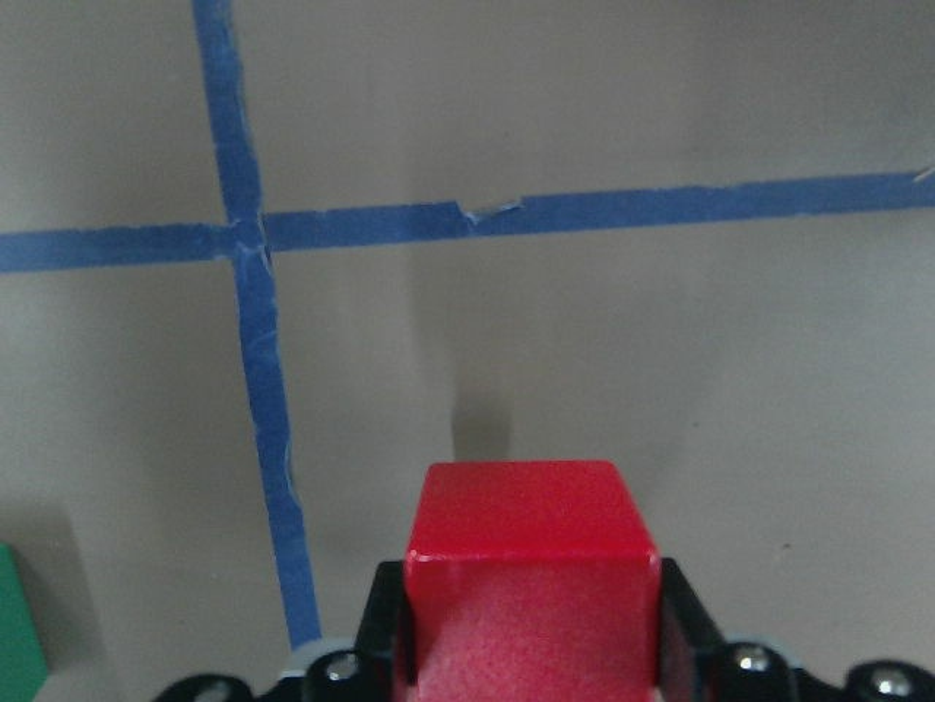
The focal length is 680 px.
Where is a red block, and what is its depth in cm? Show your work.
Pixel: (533, 559)
Endpoints: (405, 581), (658, 581)
Apparent size = 658 - 405 = 253 px
Physical size ≈ 5.0 cm
Distance from the camera = focal length × physical size / apparent size = 680 × 5.0 / 253 = 13.4 cm
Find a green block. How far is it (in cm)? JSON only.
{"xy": [24, 672], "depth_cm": 19.5}
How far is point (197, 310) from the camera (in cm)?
17.8
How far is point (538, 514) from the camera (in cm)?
15.0
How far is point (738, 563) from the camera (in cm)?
21.5
